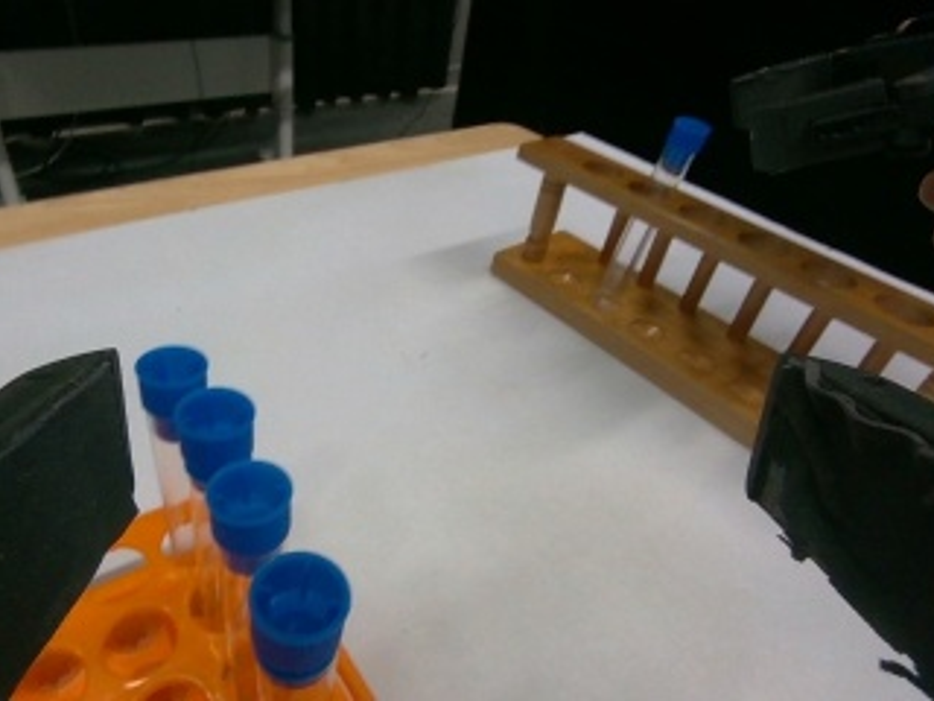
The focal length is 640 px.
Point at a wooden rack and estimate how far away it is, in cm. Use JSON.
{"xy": [699, 354], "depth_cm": 33.5}
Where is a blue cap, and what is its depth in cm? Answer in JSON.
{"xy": [214, 416], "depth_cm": 13.5}
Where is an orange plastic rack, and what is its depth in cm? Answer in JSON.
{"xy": [132, 649], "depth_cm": 16.2}
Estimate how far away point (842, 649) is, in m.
0.23
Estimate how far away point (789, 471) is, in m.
0.08
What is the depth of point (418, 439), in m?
0.29
